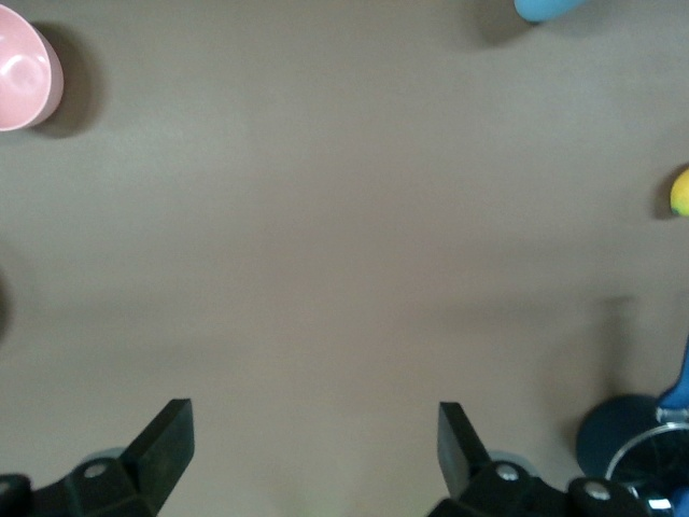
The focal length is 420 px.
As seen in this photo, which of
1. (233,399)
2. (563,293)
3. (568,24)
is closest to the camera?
(568,24)

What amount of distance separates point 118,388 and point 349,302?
0.360m

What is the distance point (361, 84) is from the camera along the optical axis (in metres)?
0.514

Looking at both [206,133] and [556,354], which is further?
[556,354]

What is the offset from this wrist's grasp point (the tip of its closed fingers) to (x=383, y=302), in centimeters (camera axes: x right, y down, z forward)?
(6.0, -0.3, 40.2)

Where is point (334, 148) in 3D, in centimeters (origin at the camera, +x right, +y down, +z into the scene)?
(-1.6, -14.2, 52.9)

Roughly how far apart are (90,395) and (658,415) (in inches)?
30.64

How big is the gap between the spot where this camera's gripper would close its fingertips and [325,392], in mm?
450

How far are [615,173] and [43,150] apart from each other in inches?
29.12

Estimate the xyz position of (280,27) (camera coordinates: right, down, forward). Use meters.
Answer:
(-0.081, -0.283, 0.502)

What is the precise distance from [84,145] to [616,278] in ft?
2.376

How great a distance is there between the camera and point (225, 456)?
619 mm

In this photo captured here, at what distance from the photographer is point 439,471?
2.022 feet

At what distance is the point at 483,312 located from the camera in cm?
56.9

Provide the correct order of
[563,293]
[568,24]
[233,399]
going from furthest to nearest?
[233,399] > [563,293] > [568,24]

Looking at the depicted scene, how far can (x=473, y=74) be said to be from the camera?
1.674ft

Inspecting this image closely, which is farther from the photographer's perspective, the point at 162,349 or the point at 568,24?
the point at 162,349

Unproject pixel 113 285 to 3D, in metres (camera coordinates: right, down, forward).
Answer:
(-0.322, 0.035, 0.570)

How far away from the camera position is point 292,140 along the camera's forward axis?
0.528 meters

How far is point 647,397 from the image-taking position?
57.8 cm

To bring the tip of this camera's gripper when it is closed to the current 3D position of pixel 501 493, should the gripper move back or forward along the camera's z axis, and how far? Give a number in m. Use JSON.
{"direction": "back", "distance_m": 0.067}

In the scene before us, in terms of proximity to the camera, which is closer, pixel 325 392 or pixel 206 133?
pixel 206 133

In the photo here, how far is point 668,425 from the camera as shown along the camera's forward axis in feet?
1.681

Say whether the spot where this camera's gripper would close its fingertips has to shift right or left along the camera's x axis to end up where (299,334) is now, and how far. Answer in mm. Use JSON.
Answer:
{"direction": "left", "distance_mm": 55}

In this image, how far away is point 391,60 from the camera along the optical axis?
20.01 inches

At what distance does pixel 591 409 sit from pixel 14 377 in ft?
2.745

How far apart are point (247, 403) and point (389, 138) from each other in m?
0.418
